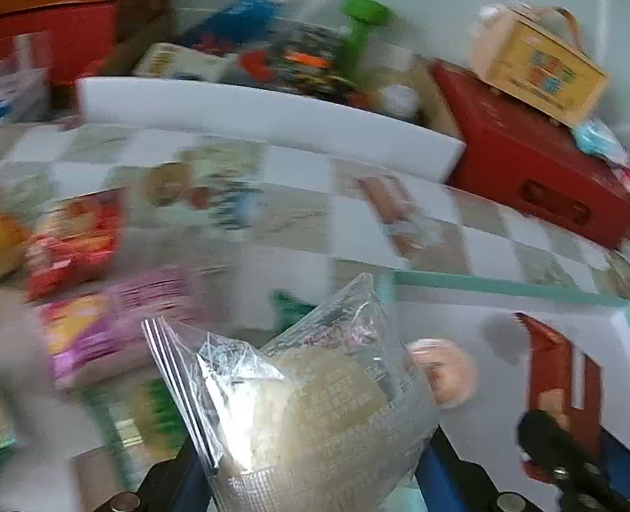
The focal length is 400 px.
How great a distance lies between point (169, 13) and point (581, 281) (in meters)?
0.689

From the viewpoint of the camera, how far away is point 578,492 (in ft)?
0.321

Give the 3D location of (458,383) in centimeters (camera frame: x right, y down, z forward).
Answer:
(8.3, 7.0, 20.7)

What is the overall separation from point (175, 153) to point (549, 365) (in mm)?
316

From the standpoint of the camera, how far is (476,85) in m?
0.553

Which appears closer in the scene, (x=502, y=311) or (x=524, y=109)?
(x=502, y=311)

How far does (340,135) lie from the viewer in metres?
0.391

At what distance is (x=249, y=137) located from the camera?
15.33 inches

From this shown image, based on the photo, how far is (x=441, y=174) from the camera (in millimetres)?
417

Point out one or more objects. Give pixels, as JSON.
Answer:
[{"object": "clear wrapper", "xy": [309, 431]}]

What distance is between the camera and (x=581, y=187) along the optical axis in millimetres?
470

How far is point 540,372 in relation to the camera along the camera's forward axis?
0.524 ft

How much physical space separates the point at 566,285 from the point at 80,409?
0.420 metres

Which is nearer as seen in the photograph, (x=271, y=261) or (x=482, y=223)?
(x=271, y=261)

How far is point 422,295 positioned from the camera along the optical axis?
10.79 inches

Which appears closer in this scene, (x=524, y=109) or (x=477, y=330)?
(x=477, y=330)

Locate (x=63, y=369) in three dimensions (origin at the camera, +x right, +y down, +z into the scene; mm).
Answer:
(-125, 51, 162)

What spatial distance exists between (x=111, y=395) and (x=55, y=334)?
0.046m
